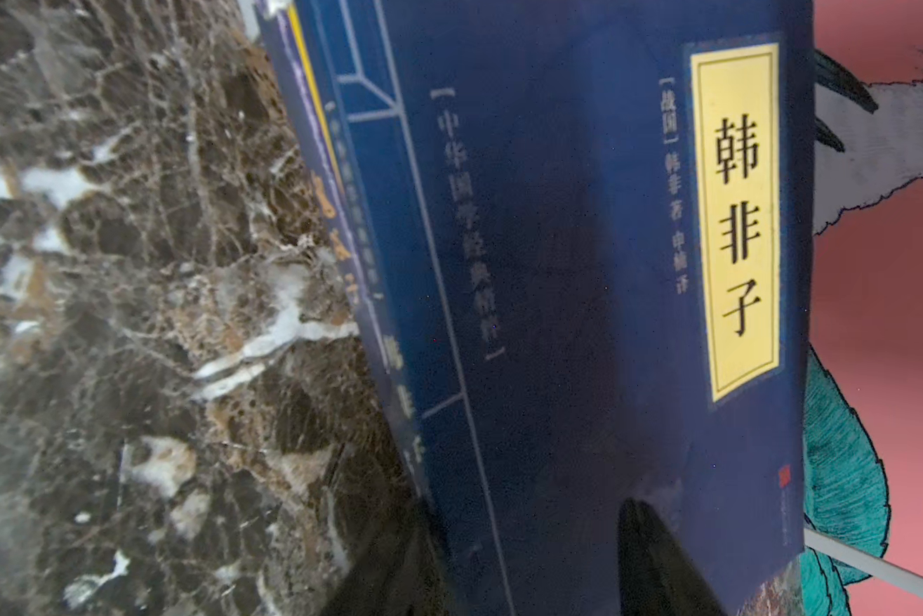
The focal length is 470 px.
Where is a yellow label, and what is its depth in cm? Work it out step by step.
Pixel: (733, 73)
Endpoints: (734, 48), (741, 385)
Apparent span = √((741 − 734)² + (385 − 48)²) = 337 px
Real span ≈ 8.9 cm
Distance from the camera = focal length × real span / apparent span = 470 × 8.9 / 337 = 12.4 cm
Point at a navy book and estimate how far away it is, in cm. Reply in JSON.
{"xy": [559, 137], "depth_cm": 9.7}
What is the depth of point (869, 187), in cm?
32.0
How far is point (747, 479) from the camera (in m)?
0.148
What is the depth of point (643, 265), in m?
0.114
